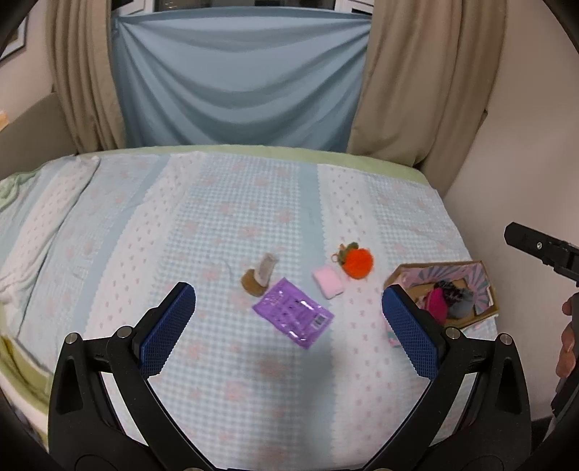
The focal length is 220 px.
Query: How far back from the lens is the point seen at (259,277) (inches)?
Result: 19.6 inches
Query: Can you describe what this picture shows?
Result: A gripper with black and blue fingers is held above a bed where a few small colourful items and an open box are laid out.
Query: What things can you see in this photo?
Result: There is a purple packet, a small pink block, a round orange item with green on it, a small tan and white item, and an open brown box with dark and pink things in it.
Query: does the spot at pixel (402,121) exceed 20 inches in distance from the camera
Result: yes
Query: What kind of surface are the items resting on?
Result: They are on a bed covered with a pale blue and white patterned, striped cloth.
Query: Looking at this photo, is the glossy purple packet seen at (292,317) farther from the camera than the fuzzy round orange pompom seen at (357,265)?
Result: no
